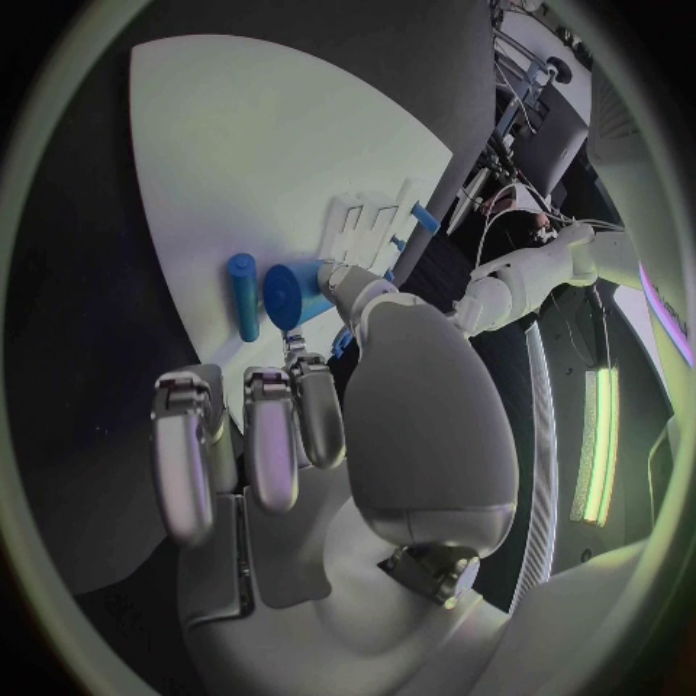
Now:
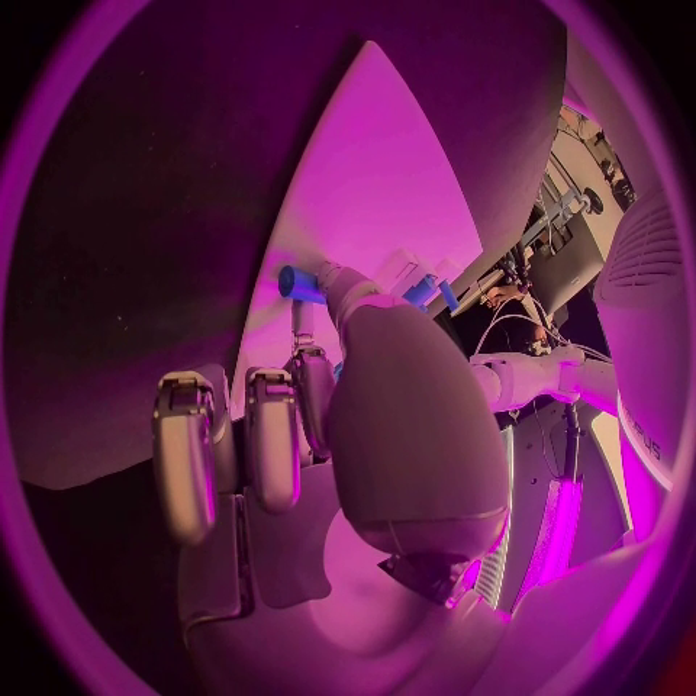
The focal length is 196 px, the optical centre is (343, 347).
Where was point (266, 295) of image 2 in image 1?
[202, 330]
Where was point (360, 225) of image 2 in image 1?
[263, 204]
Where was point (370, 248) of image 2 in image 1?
[295, 218]
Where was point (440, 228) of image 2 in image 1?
[380, 150]
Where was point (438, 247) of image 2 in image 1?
[390, 172]
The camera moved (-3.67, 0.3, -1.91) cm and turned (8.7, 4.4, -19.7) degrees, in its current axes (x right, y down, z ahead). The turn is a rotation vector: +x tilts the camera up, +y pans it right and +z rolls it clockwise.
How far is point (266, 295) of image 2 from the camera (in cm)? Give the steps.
In image 1: (202, 330)
Lens distortion: too large to triangulate
Depth ≈ 11.1 cm
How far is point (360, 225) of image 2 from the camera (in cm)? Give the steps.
In image 1: (263, 204)
Lens distortion: too large to triangulate
Depth ≈ 10.7 cm
